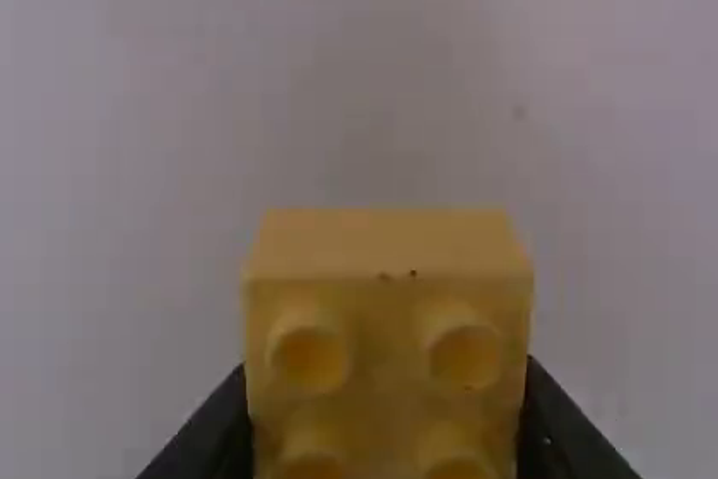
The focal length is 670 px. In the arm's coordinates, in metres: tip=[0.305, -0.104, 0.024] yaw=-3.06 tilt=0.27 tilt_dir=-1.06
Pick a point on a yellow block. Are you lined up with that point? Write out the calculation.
Yellow block: pixel (387, 252)
Spot straight below the gripper: (387, 396)
Offset right in the image: about 0.001 m
Offset up in the image: about 0.025 m
Image right, in the arm's axes = (cos(yaw), sin(yaw)) = (cos(-3.06), sin(-3.06)) = (-0.997, -0.082)
Image up, in the arm's axes = (-sin(yaw), cos(yaw)) = (0.082, -0.997)
Move = offset right * image right + offset up * image up = 0.001 * (-0.997, -0.082) + 0.025 * (0.082, -0.997) = (0.001, -0.025) m
New position = tip + move = (0.305, -0.104) + (0.001, -0.025) = (0.306, -0.129) m
Length of the move = sqrt(0.001^2 + (-0.025)^2) = 0.025 m
Lined up (within 0.02 m)? 0.025 >= 0.02, so no
